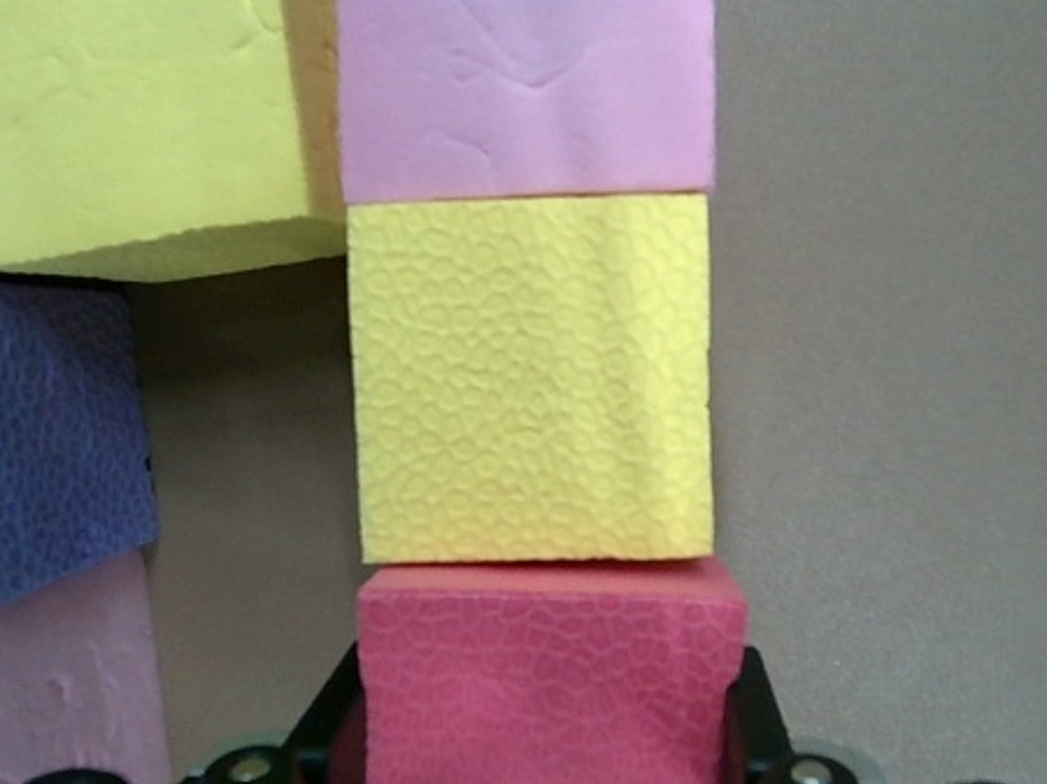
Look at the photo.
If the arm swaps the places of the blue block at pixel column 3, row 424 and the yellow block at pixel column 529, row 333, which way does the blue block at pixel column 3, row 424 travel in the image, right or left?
right
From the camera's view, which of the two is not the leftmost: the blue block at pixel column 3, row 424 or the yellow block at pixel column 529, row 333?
the yellow block
